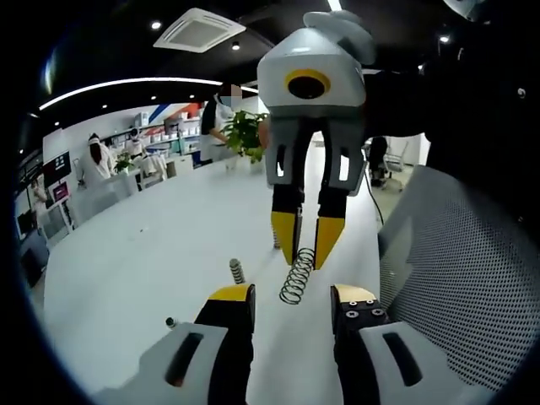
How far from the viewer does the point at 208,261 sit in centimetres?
28.5

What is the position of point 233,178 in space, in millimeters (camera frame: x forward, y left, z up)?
(792, 228, 130)

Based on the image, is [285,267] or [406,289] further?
[285,267]

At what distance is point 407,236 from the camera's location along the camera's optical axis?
22.9 centimetres

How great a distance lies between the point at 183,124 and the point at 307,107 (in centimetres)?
438.0

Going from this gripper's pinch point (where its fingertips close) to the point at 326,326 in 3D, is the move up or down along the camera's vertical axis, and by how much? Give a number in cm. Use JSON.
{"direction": "down", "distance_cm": 8.2}

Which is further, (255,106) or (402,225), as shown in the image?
(255,106)

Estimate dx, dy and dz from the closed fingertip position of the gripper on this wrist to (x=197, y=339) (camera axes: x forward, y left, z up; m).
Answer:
(-0.064, 0.038, 0.005)

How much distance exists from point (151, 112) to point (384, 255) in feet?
16.489

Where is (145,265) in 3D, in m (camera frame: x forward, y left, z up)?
(0.260, 0.270, -0.115)

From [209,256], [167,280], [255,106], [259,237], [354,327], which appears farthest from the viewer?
[255,106]

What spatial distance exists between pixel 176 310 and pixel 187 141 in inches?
161.22

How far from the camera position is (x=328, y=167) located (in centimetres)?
14.2

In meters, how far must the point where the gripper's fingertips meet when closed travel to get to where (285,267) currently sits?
0.163

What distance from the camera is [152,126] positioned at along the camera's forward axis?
2848 millimetres

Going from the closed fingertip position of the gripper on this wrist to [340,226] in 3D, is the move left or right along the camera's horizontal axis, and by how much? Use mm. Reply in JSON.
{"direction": "right", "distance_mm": 43}

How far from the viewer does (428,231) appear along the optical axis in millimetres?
180

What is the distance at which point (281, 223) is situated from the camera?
0.154 meters

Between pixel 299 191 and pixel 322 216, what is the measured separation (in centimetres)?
3.0

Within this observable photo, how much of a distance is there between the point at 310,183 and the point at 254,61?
166.37 inches

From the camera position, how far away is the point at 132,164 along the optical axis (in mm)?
1712

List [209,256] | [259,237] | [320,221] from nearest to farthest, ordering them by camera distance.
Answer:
[320,221], [209,256], [259,237]

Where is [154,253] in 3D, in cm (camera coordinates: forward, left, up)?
(29.7, 27.1, -9.9)

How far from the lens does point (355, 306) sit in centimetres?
7.9

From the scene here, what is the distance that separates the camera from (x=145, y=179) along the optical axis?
186.5cm

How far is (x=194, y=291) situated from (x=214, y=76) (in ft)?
16.284

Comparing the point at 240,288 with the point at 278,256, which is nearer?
the point at 240,288
